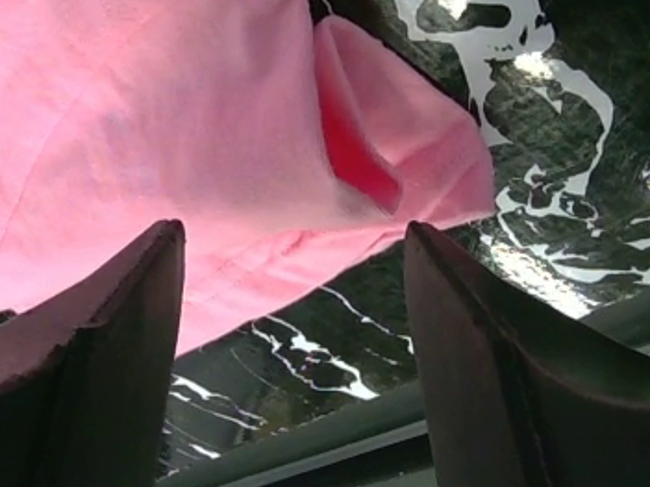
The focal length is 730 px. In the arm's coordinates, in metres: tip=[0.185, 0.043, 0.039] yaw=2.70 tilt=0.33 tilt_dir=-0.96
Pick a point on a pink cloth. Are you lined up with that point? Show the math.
Pink cloth: at (6, 32)
Spot straight below the gripper: (295, 231)
Error right in the picture: about -0.077 m
Error up in the picture: about 0.023 m
Picture right, in the arm's axes = (cos(yaw), sin(yaw)) = (cos(2.70), sin(2.70)) = (-0.904, 0.427)
Picture up, in the arm's axes = (-sin(yaw), cos(yaw)) = (-0.427, -0.904)
Move = error right * picture right + error up * picture up = -0.077 * (-0.904, 0.427) + 0.023 * (-0.427, -0.904) = (0.060, -0.054) m
Goal = tip + move = (0.185, 0.043) + (0.060, -0.054) = (0.245, -0.011) m
Length of the move = sqrt(0.060^2 + (-0.054)^2) = 0.081 m
Lined up (within 0.02 m)? 0.081 >= 0.02, so no
